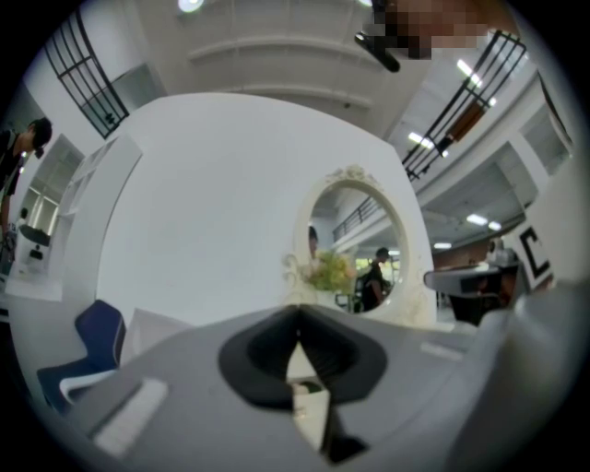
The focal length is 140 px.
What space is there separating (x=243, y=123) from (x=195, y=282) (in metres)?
1.02

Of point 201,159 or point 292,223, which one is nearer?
point 292,223

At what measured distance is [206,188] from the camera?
586 mm

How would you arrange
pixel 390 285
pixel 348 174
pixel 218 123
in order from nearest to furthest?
pixel 390 285, pixel 348 174, pixel 218 123

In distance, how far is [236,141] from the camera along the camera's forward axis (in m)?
0.70

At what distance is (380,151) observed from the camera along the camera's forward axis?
30.81 inches

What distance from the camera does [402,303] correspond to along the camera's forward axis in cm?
44.5

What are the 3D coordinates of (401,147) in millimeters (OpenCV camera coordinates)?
(3757, -3179, 3722)

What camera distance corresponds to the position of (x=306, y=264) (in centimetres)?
42.5

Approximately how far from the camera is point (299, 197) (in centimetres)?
59.5

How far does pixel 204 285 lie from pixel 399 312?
0.77 meters

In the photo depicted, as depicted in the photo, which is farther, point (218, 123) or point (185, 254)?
point (218, 123)

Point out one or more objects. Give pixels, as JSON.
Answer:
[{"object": "mirror", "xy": [355, 244]}]

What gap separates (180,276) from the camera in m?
0.46

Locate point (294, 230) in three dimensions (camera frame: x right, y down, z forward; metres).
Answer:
(-0.005, -0.019, 0.494)

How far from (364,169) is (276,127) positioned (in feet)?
2.02

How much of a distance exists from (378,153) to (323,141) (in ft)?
1.27

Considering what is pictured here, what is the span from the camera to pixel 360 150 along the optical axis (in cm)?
74.9
